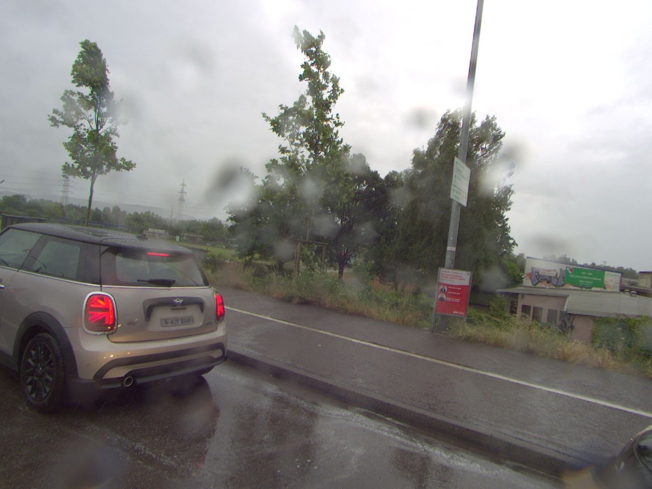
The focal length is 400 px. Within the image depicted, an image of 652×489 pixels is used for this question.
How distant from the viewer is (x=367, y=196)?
39.5 meters

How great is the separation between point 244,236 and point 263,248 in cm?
272

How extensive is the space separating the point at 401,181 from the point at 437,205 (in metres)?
3.48

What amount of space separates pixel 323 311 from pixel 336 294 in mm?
933

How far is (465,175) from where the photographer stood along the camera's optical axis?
26.2 feet

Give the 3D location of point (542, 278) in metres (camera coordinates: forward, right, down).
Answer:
(50.40, 27.45, 4.19)

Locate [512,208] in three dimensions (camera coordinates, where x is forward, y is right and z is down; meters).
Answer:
(51.07, 23.70, -4.39)

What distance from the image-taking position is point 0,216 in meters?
17.5

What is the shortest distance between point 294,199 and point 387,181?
2964 centimetres

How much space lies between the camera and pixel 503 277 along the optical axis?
51161 mm

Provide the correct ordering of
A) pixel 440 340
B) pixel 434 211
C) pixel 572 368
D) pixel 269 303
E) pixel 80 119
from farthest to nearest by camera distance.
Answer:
pixel 434 211, pixel 80 119, pixel 269 303, pixel 440 340, pixel 572 368

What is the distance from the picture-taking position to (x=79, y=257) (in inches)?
134

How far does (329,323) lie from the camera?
768 centimetres

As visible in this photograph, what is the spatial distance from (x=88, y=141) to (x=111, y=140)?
38.9 inches

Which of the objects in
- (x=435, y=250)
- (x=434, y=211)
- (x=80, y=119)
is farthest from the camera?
(x=434, y=211)

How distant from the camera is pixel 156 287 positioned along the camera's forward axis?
356cm

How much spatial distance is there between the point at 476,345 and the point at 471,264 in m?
28.3

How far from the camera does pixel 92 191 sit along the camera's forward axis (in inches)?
684

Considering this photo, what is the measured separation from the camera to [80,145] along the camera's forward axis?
55.7ft

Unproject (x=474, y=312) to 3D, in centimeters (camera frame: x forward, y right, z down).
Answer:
(953, 355, 156)

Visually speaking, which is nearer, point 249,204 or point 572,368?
point 572,368

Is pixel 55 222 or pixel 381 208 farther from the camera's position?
pixel 381 208

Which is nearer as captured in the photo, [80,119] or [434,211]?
[80,119]
